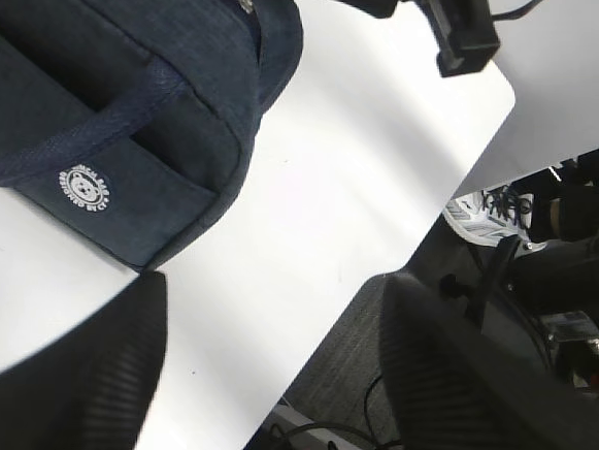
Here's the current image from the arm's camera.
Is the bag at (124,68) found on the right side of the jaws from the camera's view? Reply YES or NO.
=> NO
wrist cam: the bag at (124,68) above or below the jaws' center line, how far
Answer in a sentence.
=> You need 4.0 cm up.
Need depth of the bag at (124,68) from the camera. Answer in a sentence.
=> It's about 22.3 cm away.
